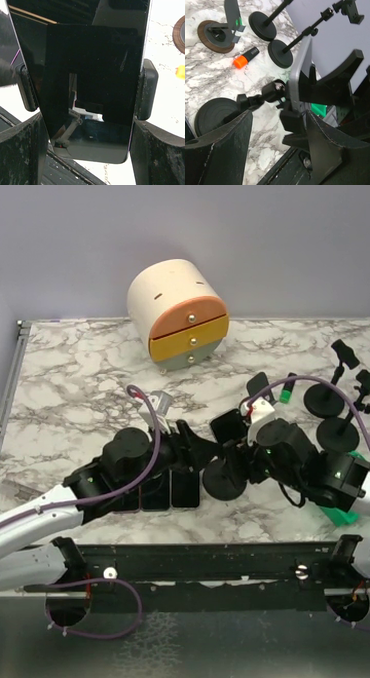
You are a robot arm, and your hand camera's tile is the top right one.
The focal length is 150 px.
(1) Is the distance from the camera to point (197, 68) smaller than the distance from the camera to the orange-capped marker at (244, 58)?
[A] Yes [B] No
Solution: A
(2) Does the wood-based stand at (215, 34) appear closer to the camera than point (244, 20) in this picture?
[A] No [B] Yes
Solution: B
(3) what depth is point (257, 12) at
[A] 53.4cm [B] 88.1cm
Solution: A
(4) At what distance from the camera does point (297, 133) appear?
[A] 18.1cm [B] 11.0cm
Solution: A
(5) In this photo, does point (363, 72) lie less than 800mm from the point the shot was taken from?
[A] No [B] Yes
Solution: B
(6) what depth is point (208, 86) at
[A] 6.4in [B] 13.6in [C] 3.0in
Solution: B
